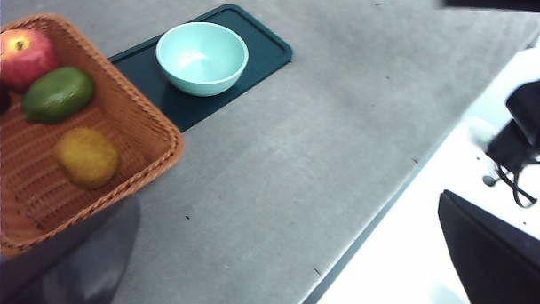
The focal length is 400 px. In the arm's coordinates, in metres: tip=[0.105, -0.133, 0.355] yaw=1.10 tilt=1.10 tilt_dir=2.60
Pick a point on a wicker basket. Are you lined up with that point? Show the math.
Wicker basket: at (42, 204)
Spot straight below the gripper: below the picture
Offset right in the picture ≈ -0.227 m
Offset up in the picture ≈ 0.154 m
Picture right, in the arm's axes = (cos(yaw), sin(yaw)) = (cos(1.10), sin(1.10)) = (0.454, 0.891)
Picture up, in the arm's axes = (-sin(yaw), cos(yaw)) = (-0.891, 0.454)
Move = offset right * picture right + offset up * picture up = -0.227 * (0.454, 0.891) + 0.154 * (-0.891, 0.454) = (-0.240, -0.132) m
Target = tip + move = (0.105, -0.133) + (-0.240, -0.132) = (-0.135, -0.265) m
Distance to move = sqrt((-0.240)^2 + (-0.132)^2) = 0.274 m
Lined up (within 0.02 m)? 0.274 >= 0.02, so no
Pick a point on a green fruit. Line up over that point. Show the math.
Green fruit: at (64, 90)
Spot straight below the gripper: below the picture
Offset right in the picture ≈ -0.231 m
Offset up in the picture ≈ 0.271 m
Picture right, in the arm's axes = (cos(yaw), sin(yaw)) = (cos(1.10), sin(1.10)) = (0.454, 0.891)
Picture up, in the arm's axes = (-sin(yaw), cos(yaw)) = (-0.891, 0.454)
Move = offset right * picture right + offset up * picture up = -0.231 * (0.454, 0.891) + 0.271 * (-0.891, 0.454) = (-0.346, -0.083) m
Target = tip + move = (0.105, -0.133) + (-0.346, -0.083) = (-0.241, -0.216) m
Distance to move = sqrt((-0.346)^2 + (-0.083)^2) = 0.356 m
Lined up before the move (within 0.02 m)? 0.356 >= 0.02, so no
